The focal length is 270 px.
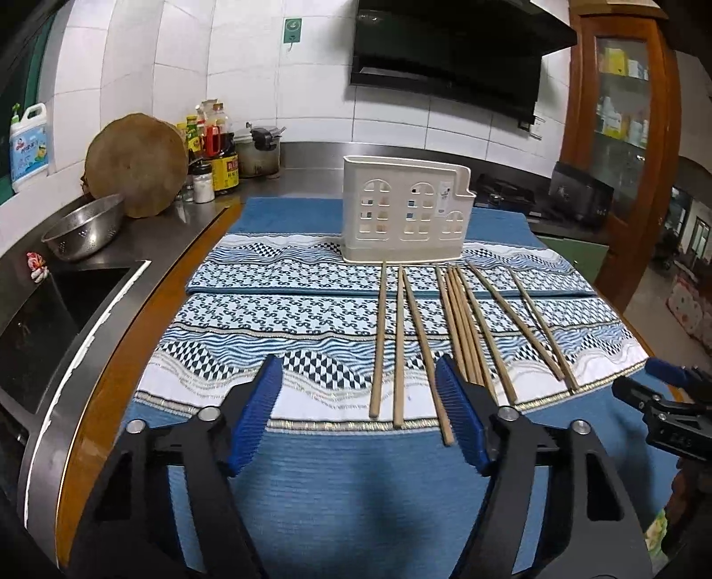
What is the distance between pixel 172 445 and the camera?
5.8 cm

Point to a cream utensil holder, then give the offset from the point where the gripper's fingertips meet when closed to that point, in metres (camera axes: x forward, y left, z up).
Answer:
(402, 216), offset (0.227, -0.059, 0.130)

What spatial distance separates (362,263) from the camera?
387mm

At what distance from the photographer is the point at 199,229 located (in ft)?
1.686

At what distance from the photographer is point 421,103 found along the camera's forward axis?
979 millimetres

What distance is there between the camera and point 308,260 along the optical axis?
389mm

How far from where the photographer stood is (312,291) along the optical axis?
323 mm

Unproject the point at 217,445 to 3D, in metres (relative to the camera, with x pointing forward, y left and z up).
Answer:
(0.061, 0.040, -0.044)

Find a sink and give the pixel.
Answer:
(40, 321)

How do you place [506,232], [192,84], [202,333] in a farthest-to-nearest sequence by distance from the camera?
1. [192,84]
2. [506,232]
3. [202,333]

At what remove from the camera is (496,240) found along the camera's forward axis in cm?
50.6

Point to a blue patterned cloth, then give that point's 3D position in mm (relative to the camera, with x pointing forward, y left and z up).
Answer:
(276,285), at (325, 101, 3)

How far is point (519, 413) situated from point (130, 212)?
892 mm

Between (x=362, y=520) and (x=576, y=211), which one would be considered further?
(x=576, y=211)

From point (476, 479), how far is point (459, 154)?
51.24 inches

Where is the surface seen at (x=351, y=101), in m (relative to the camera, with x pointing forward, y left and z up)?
(0.957, 0.031, 0.780)

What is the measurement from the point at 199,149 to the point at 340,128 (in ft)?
1.941

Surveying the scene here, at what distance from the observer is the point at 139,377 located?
198mm

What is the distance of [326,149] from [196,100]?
0.613m

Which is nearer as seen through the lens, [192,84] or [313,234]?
[313,234]
